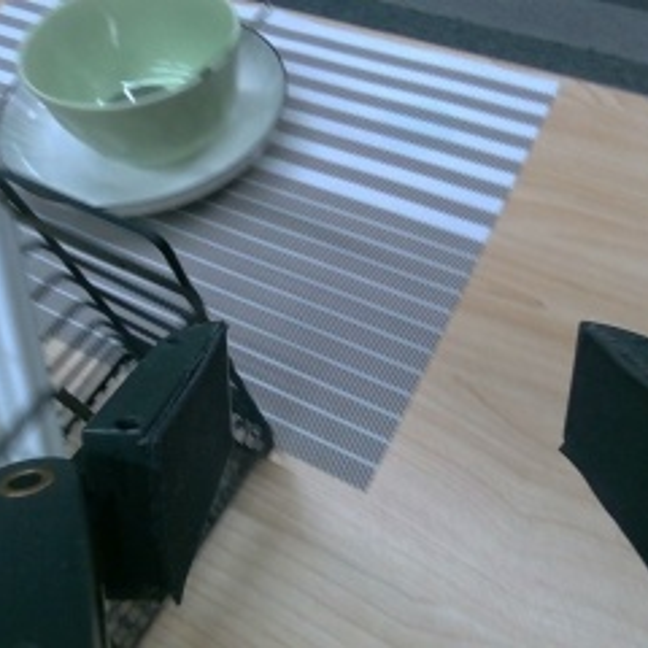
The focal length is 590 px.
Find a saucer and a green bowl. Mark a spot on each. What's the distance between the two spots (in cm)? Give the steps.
Saucer: at (122, 187), depth ≈ 35.2 cm
Green bowl: at (125, 63), depth ≈ 37.5 cm
Gap in the image plane ≈ 8.6 cm
Depth gap = 37.5 - 35.2 = 2.3 cm
Total distance = √(gap in the image plane² + depth gap²) = √(8.6² + 2.3²) = 8.9 cm
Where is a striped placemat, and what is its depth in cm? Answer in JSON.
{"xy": [328, 249], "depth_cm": 32.8}
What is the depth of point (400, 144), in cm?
36.7
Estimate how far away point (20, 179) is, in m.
0.17
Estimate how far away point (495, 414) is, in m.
0.27
